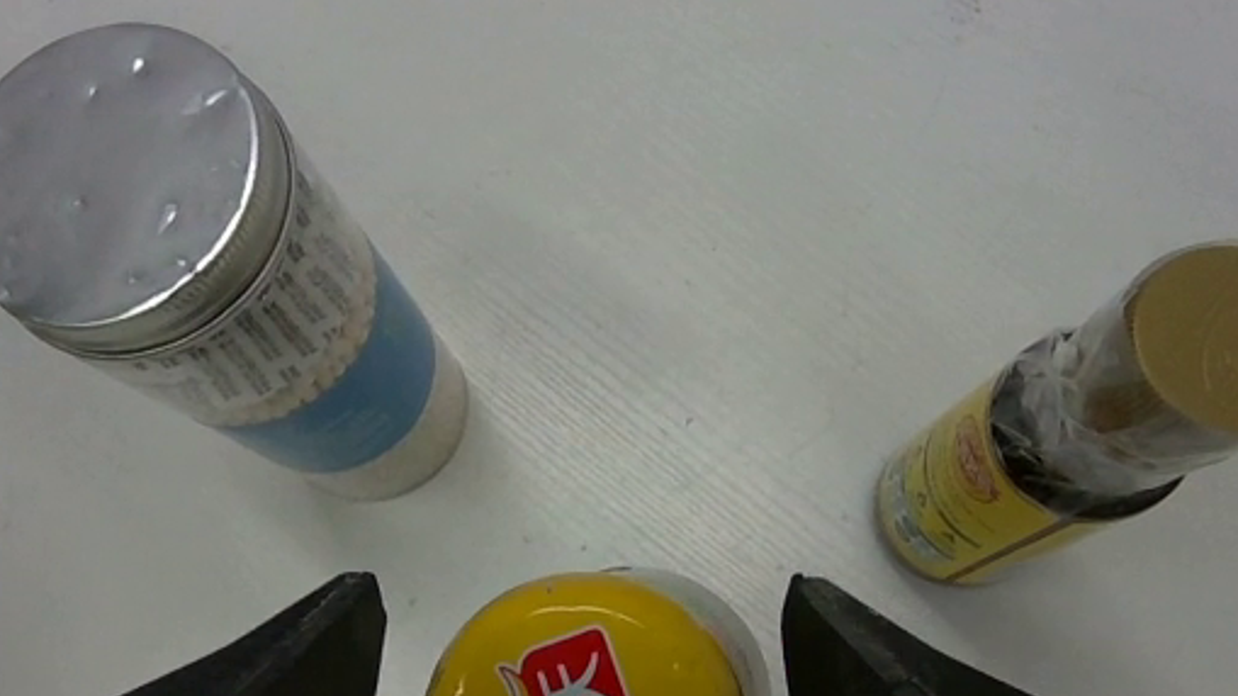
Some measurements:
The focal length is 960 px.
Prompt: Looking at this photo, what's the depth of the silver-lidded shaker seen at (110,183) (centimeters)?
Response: 15.6 cm

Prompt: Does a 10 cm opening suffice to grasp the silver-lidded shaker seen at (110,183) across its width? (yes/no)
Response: Yes

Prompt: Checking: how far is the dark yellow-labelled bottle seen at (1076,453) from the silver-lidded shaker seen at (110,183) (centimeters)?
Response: 16.5 cm

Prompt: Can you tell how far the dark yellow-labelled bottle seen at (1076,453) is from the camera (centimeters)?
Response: 15.8 cm

